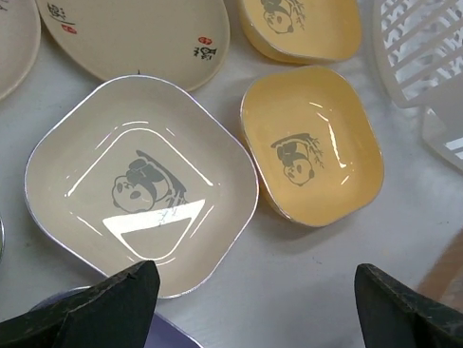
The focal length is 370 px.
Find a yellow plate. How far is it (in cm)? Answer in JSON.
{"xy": [314, 148], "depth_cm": 38.0}
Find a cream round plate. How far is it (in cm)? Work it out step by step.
Position in the image: (173, 39)
Edges: (59, 43), (229, 43)
Size in pixels = 229 - 59 = 170 px
Real size ≈ 13.8 cm
Distance from the camera = focal length * real size / size in pixels = 370 * 13.8 / 170 = 30.0 cm
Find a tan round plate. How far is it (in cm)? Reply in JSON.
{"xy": [6, 25], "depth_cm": 25.9}
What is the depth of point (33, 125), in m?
0.263
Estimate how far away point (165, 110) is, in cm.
30.1
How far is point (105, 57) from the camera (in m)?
0.290
